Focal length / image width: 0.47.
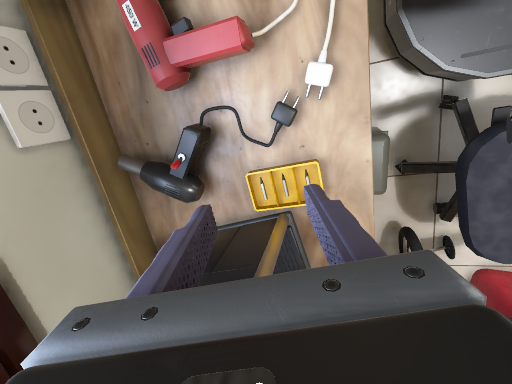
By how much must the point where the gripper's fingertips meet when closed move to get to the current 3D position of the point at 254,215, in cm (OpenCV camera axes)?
(-0.6, 3.4, 30.7)

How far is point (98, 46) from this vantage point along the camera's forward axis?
17.72 inches

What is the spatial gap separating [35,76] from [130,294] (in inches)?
19.25

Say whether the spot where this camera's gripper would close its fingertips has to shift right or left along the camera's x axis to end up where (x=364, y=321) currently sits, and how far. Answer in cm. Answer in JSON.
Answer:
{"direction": "right", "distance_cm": 2.0}

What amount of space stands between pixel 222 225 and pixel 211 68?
11.53 inches

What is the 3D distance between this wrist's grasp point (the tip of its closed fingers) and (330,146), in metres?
0.265

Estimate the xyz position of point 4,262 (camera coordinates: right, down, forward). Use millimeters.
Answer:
(-359, 101, 354)

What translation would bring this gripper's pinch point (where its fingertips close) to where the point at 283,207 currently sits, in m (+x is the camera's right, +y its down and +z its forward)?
(0.047, 0.015, 0.263)

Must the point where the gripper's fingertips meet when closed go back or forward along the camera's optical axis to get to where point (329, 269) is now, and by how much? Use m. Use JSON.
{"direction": "back", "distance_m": 0.115}

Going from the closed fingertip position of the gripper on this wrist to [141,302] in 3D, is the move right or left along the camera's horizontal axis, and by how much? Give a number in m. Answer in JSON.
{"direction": "left", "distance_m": 0.037}

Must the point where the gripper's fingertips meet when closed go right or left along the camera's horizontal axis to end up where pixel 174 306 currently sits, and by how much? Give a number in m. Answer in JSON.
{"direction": "left", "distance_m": 0.025}

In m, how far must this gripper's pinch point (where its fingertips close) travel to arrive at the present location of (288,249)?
0.306

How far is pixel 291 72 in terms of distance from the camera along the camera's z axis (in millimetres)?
381

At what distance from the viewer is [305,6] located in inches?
13.62

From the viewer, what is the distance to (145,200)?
0.554m

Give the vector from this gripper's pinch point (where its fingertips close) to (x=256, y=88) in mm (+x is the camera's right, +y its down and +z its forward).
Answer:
(-2, -181, 218)

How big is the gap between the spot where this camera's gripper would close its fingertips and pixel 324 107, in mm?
269

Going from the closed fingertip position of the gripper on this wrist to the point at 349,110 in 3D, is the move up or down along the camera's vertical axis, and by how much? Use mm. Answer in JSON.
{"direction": "up", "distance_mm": 138}

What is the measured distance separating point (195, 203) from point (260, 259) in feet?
0.752

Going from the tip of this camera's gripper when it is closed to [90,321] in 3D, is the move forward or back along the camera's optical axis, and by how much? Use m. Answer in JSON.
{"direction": "back", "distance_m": 0.114}
